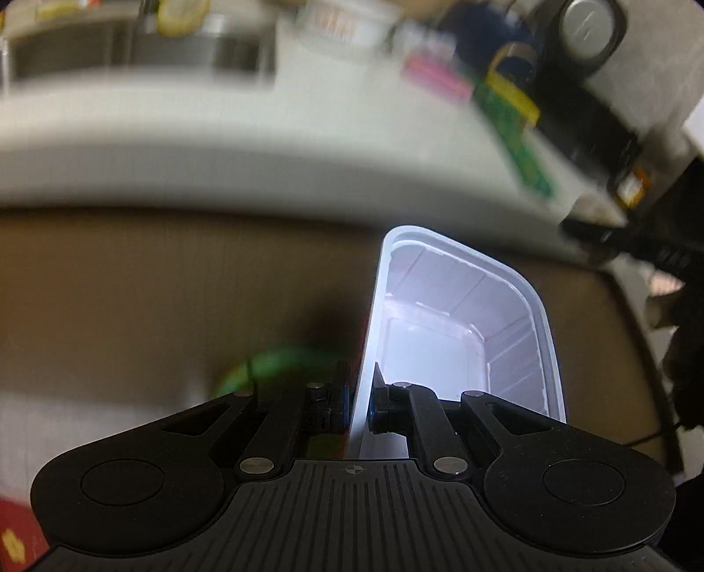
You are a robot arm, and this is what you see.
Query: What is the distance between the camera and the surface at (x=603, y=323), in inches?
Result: It's 16.1 inches away.
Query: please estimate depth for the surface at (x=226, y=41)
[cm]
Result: Approximately 40.5 centimeters.
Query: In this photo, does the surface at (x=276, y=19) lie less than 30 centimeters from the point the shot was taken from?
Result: No
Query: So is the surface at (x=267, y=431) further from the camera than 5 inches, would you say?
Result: No
